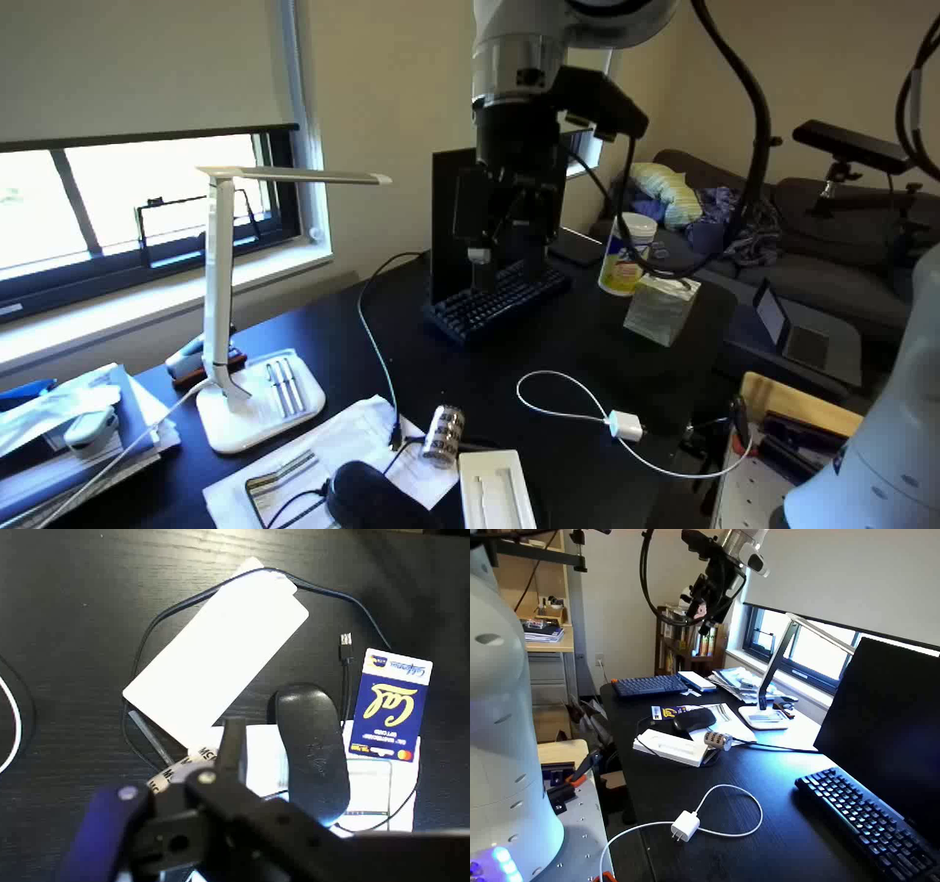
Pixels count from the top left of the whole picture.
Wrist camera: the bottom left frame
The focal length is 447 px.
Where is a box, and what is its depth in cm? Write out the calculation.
Location: (217, 654)
Opposite edges: (158, 724), (282, 575)
Size in the image = √((282 − 158)² + (724 − 575)²) = 194 px
Real size ≈ 21.9 cm
Distance from the camera = focal length × real size ÷ size in the image = 447 × 21.9 ÷ 194 = 50.5 cm
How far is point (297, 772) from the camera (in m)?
0.50
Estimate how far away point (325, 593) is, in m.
0.53
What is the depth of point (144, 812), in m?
0.10
